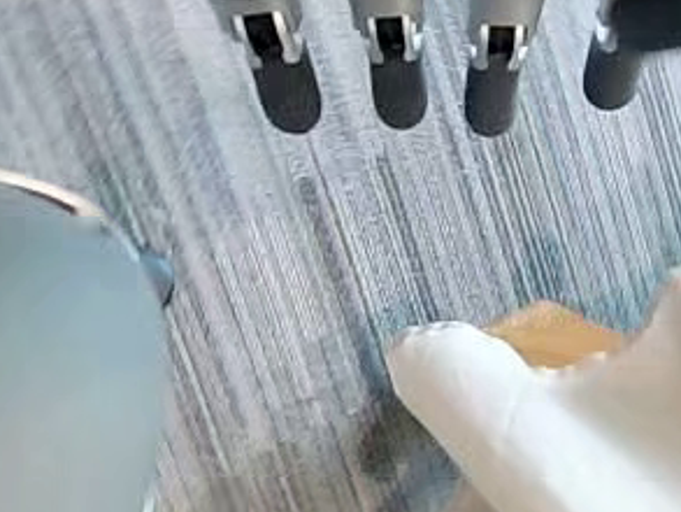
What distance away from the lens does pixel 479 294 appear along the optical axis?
58.0 cm

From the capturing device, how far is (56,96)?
470 mm

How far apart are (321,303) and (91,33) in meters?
0.249

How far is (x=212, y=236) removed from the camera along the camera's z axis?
0.518m

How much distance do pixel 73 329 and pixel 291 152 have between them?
1.203ft

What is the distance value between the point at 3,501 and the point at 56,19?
0.390 metres

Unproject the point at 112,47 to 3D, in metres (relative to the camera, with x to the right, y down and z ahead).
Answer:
(-0.150, -0.139, 0.471)

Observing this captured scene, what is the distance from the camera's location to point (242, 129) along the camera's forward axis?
1.662 ft

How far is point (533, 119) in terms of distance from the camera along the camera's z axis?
56.6 centimetres

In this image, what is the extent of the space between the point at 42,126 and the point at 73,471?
36.6cm

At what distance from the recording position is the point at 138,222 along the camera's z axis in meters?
0.503

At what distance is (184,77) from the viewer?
487 millimetres

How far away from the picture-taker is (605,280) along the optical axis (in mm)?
609

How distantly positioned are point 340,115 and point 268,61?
1.248 feet

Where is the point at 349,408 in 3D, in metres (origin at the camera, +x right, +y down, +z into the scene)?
(0.010, 0.117, 0.571)

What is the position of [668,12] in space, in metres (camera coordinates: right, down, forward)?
(0.030, -0.022, 0.059)

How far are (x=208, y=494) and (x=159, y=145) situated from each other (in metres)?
0.259

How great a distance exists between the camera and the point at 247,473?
0.563 metres
